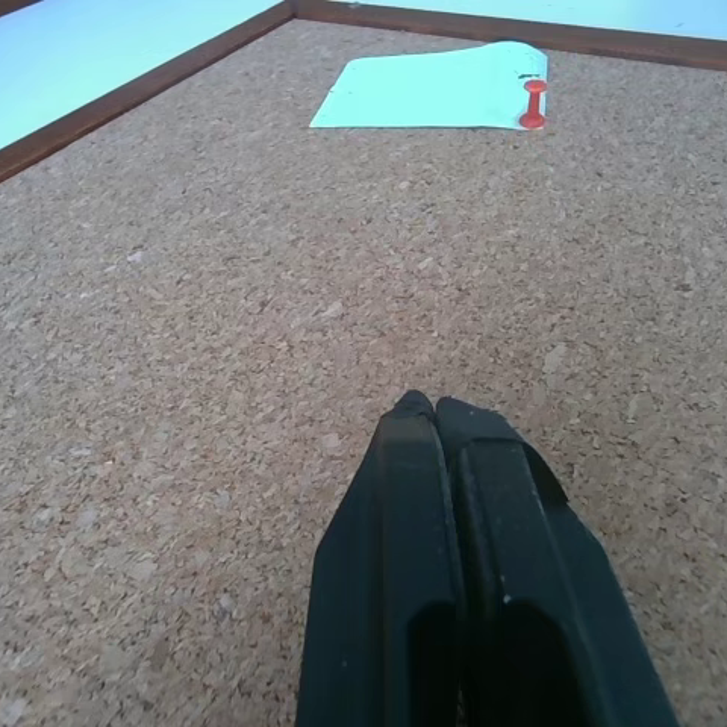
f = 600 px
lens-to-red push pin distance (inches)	7.3
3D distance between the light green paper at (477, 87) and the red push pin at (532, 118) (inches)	1.2
